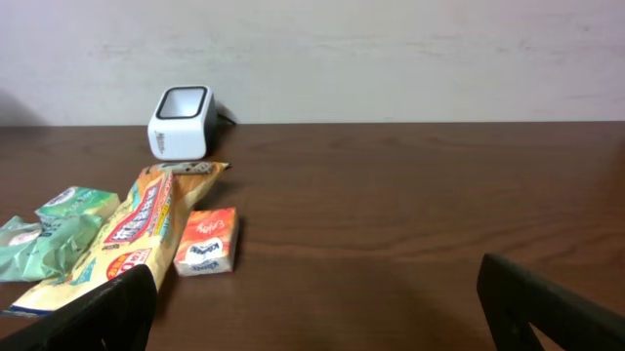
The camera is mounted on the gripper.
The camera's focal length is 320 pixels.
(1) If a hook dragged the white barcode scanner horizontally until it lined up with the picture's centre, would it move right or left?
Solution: Right
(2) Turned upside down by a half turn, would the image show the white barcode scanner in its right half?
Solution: Yes
